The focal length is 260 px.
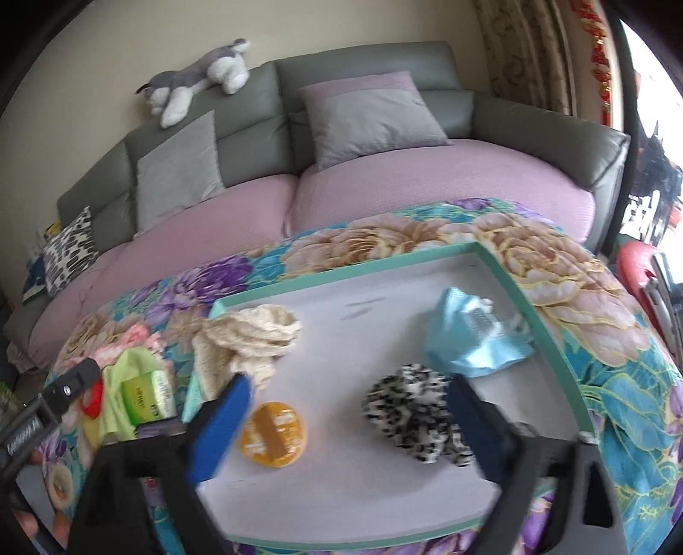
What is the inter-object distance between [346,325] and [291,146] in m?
0.858

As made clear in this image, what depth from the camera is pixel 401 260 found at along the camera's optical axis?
0.254 metres

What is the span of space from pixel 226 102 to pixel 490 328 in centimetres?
111.7

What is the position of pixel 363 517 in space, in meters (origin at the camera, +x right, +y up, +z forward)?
(0.011, -0.136, 0.125)

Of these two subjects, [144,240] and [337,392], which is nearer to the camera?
[337,392]

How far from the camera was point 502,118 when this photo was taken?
0.647m

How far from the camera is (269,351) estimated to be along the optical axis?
0.197 meters

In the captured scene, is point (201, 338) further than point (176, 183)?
No

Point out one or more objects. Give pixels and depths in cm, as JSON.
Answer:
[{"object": "tray", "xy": [504, 273], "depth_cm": 20.9}]

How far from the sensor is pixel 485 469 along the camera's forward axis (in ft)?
0.200

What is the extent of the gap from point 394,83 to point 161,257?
2.847ft

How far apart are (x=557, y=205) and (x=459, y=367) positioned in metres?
0.561

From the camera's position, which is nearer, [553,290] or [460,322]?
[460,322]

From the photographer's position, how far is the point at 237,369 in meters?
0.191

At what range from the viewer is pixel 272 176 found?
2.660 ft

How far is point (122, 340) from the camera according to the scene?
0.789 ft

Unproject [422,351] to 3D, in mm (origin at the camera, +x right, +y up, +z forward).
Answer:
(62, -40, 203)

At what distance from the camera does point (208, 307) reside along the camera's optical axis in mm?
312
